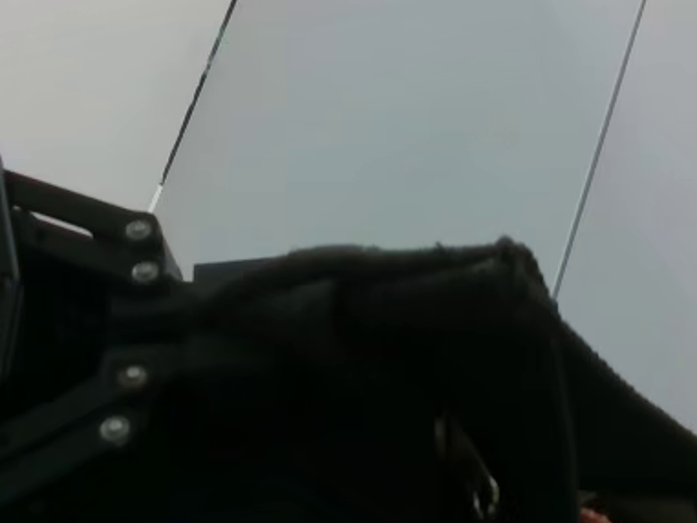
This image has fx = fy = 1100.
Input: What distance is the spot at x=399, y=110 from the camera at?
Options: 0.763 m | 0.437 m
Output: 0.763 m
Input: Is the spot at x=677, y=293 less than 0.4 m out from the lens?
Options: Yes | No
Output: No
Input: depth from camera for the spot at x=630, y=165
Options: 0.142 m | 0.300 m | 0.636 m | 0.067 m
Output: 0.636 m
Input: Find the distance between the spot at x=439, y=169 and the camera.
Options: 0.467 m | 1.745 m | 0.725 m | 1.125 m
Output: 0.725 m
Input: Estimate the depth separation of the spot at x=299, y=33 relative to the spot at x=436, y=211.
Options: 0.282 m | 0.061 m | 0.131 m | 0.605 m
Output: 0.131 m
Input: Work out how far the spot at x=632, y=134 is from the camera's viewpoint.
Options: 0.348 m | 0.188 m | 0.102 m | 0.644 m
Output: 0.644 m
